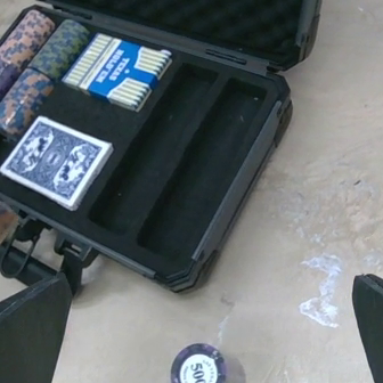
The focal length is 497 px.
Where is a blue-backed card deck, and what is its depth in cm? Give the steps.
Position in the image: (56, 161)
Edge pixels: (39, 191), (72, 129)
Apparent size = sqrt((72 - 39)^2 + (191 - 129)^2) = 70 px
Real size ≈ 6.5 cm
Distance from the camera = focal length * real size / apparent size = 497 * 6.5 / 70 = 46.1 cm
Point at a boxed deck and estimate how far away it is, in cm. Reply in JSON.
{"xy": [118, 71], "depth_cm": 48.1}
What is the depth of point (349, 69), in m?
0.498
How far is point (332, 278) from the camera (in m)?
0.410
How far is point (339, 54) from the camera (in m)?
0.509
